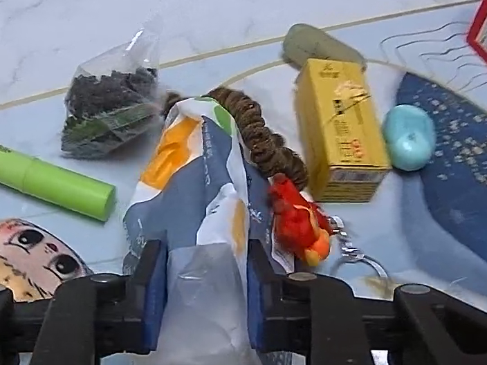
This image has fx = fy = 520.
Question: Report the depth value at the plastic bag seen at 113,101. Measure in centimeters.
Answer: It's 23.3 centimeters away.

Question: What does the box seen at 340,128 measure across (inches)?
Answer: About 1.6 inches.

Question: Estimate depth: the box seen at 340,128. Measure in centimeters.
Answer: Approximately 23.8 centimeters.

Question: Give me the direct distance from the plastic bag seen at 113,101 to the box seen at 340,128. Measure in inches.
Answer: Close to 4.2 inches.

